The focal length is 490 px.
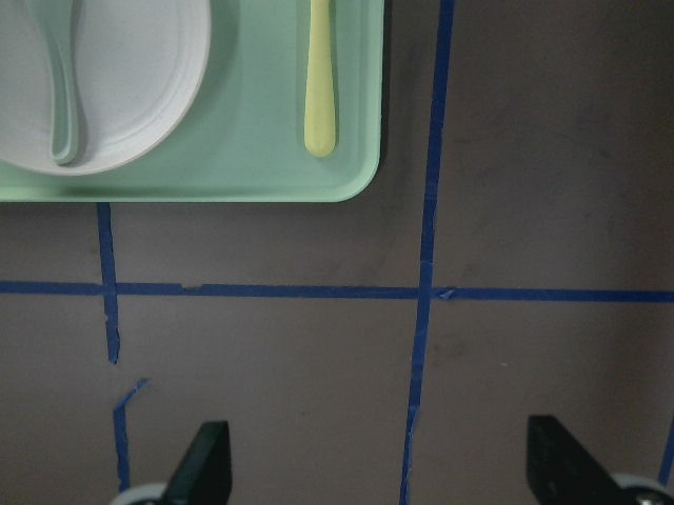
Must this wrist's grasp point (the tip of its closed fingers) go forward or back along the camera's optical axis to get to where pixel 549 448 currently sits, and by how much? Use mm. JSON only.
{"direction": "back", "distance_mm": 30}

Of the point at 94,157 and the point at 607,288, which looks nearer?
the point at 94,157

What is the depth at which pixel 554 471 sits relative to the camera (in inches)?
5.01

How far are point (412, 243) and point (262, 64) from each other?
0.169 metres

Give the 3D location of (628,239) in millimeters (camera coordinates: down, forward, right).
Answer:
(-12, 385, 228)

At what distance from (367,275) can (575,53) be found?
0.220m

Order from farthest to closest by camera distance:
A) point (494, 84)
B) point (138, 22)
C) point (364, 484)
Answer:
point (364, 484), point (494, 84), point (138, 22)

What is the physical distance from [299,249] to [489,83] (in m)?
0.183

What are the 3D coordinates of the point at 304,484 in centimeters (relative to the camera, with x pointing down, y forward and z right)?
(20.1, 42.6, -2.9)

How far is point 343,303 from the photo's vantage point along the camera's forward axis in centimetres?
38.6

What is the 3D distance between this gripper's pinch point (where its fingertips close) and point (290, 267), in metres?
0.227

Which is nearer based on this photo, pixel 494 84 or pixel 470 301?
pixel 494 84

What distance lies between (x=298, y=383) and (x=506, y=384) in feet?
0.571

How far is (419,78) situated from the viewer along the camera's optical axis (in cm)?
34.6

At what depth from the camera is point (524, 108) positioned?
13.99 inches

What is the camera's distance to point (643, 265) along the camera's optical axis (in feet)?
1.282

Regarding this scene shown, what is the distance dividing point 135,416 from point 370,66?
330mm

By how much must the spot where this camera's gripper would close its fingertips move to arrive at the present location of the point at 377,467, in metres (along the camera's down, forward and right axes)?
(0.128, 0.265, 0.022)

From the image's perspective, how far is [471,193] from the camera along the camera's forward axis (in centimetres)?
36.9

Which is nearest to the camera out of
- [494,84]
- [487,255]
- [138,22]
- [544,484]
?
[544,484]

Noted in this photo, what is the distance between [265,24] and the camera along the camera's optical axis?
1.087 feet

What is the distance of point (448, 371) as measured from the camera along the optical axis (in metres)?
0.406

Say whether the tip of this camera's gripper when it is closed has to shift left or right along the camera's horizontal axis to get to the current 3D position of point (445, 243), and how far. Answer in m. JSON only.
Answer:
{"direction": "right", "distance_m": 0.071}

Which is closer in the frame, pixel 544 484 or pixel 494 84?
pixel 544 484

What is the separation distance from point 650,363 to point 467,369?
0.158m

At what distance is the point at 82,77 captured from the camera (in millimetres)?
327

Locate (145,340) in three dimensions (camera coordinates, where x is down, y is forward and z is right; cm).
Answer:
(6.8, 38.5, -15.2)
